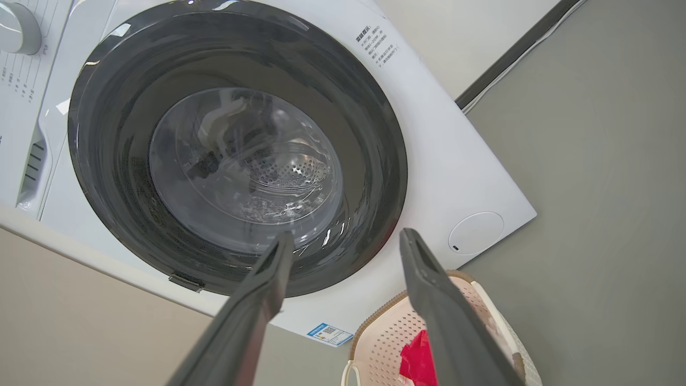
- the spot at pixel (x=101, y=304) or the spot at pixel (x=246, y=90) nearer to camera
- The spot at pixel (x=246, y=90) is closest.
- the spot at pixel (x=629, y=339) or the spot at pixel (x=433, y=33) nearer to camera
- The spot at pixel (x=629, y=339) is closest.
- the spot at pixel (x=271, y=129) or the spot at pixel (x=378, y=98) nearer to camera
- The spot at pixel (x=378, y=98) is closest.
- Give the depth of the spot at pixel (x=200, y=187) relative to the camera. Give it in centimetres.
- 46.0 cm.
